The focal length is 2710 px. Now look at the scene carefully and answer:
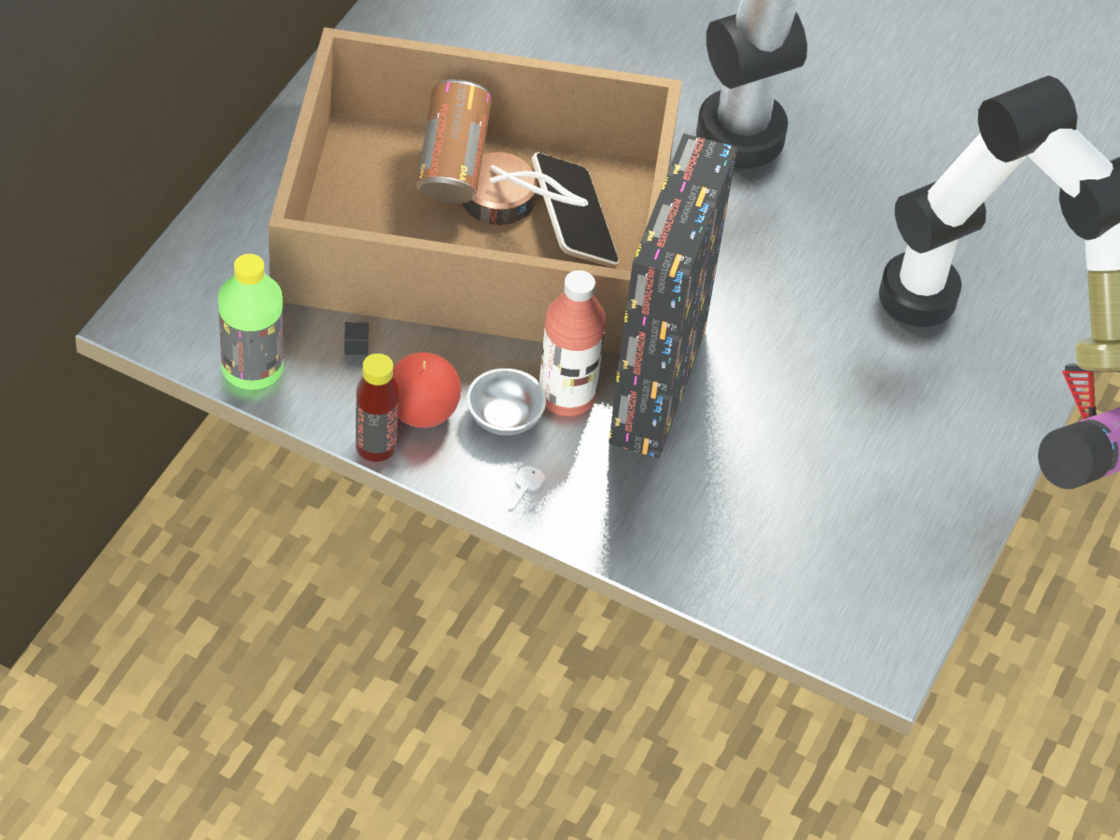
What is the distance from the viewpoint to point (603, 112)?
9.894ft

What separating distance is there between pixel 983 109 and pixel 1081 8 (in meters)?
0.693

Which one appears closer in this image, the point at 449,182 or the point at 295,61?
the point at 449,182

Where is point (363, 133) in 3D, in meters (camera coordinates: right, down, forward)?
(-0.222, -0.323, 3.057)

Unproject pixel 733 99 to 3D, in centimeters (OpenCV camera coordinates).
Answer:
(19.3, -35.8, 301.7)

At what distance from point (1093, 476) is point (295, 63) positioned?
4.443 feet

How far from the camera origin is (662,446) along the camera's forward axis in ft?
9.180

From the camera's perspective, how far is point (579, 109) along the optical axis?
3.018 m

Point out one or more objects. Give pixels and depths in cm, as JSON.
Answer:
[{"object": "key", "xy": [527, 483], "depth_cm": 277.1}, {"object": "can", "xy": [454, 141], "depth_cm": 292.2}]

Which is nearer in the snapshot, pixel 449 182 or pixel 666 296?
pixel 666 296

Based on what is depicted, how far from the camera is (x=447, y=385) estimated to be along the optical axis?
2767 millimetres

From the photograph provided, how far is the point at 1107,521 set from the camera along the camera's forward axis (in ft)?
12.303

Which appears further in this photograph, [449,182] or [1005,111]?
[449,182]

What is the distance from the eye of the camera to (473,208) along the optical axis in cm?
297.4

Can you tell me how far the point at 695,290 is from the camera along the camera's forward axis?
268.4cm

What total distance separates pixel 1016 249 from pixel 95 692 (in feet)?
4.295

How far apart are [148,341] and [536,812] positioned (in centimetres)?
89.4

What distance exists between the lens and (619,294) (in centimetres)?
281.4
